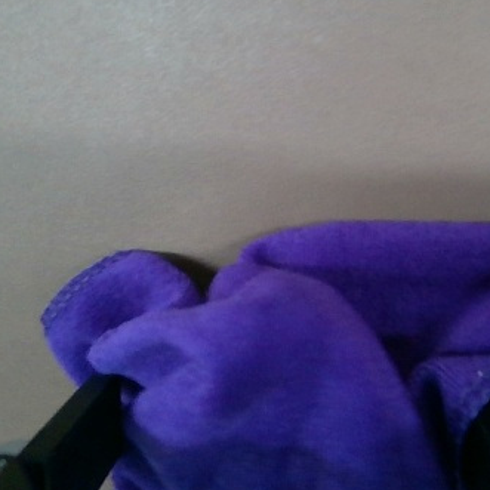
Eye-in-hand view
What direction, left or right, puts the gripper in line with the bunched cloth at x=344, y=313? right
